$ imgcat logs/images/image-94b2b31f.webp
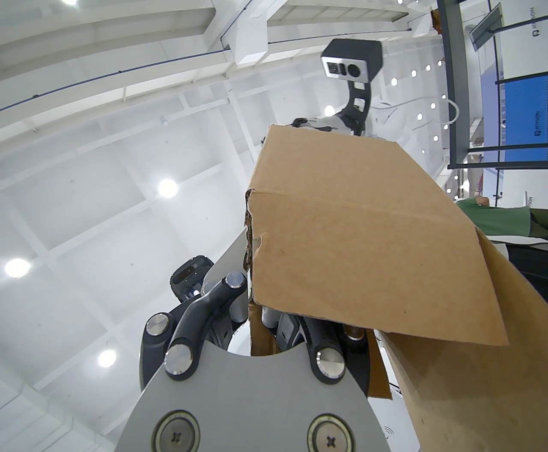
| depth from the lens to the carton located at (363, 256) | 0.2 feet |
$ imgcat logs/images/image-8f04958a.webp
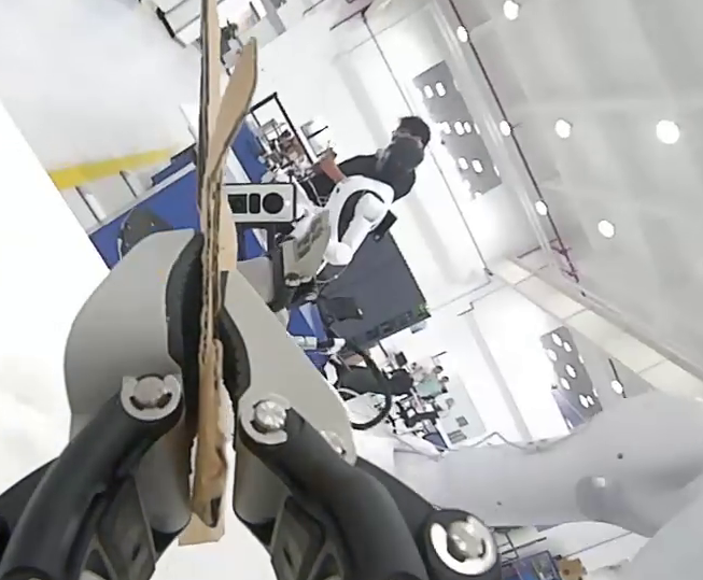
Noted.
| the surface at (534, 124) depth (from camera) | 23.9 feet |
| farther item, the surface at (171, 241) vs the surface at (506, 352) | the surface at (506, 352) |
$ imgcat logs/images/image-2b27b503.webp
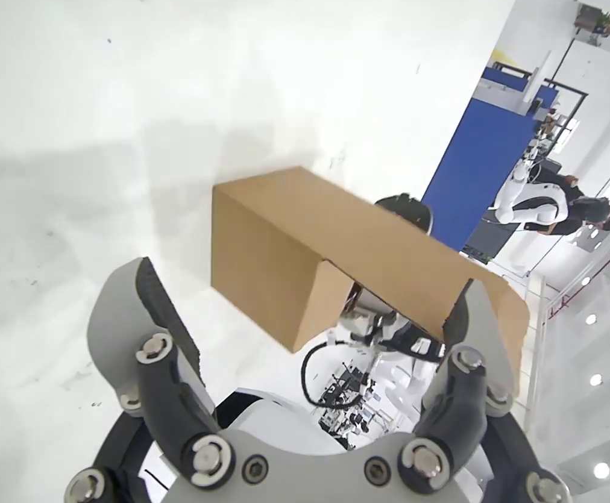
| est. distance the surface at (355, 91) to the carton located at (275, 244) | 0.5 feet |
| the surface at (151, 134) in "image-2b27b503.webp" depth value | 0.4 feet |
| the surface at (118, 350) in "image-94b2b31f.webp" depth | 10.2 feet |
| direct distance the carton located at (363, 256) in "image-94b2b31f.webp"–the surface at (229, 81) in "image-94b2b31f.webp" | 12.6 feet |
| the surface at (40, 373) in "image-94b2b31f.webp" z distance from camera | 8.9 feet |
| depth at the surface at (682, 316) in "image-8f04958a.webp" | 21.9 feet |
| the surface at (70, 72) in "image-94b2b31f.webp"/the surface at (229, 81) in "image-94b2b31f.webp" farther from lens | the surface at (229, 81) in "image-94b2b31f.webp" |
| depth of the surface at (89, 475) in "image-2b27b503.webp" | 0.2 feet |
